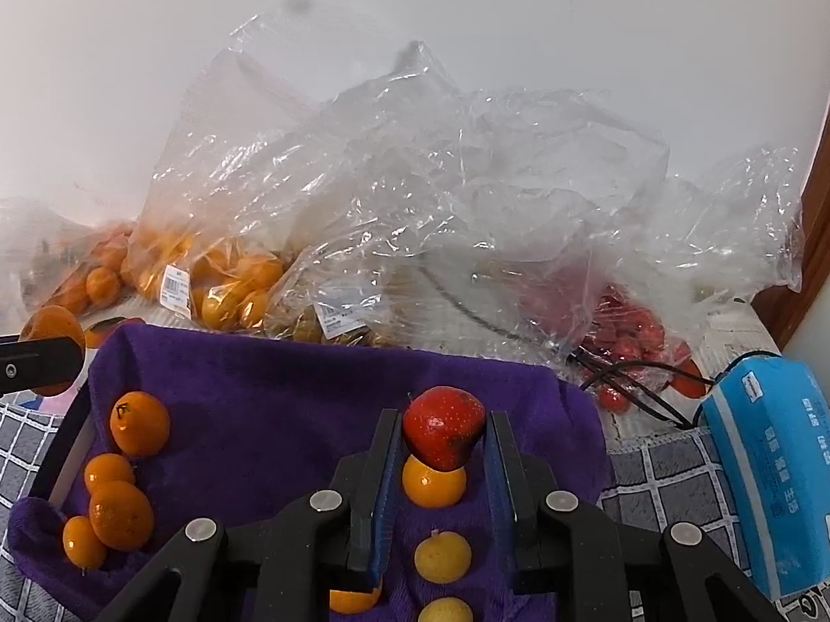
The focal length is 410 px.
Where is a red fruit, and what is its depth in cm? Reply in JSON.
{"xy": [441, 419], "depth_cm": 10.8}
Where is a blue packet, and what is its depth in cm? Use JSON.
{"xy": [783, 453], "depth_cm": 16.7}
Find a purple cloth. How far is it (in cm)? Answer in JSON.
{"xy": [267, 417], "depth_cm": 24.3}
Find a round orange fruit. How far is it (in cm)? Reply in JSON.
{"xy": [136, 417], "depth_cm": 19.5}
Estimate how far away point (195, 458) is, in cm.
21.6
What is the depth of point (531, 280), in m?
0.229
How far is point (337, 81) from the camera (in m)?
0.288
